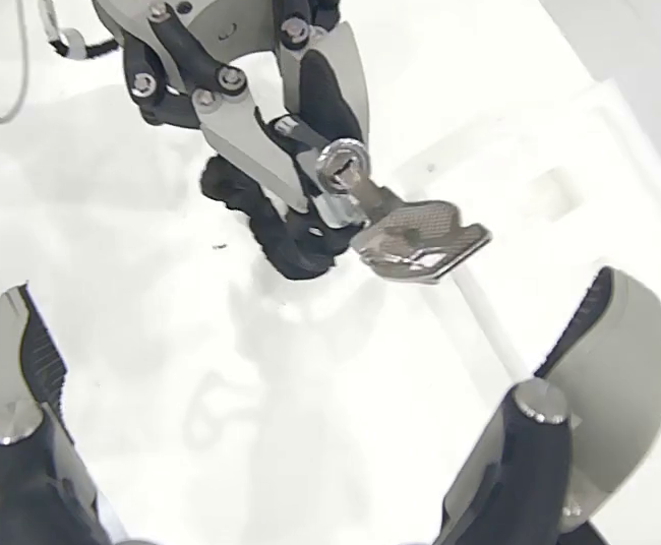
The camera sees point (345,482) at a depth of 44.9 centimetres.
The camera sees point (49,284) at a depth of 42.7 centimetres.
The camera sees point (383,92) at a depth of 45.9 centimetres.
The camera sees point (509,221) at a depth of 43.5 centimetres.
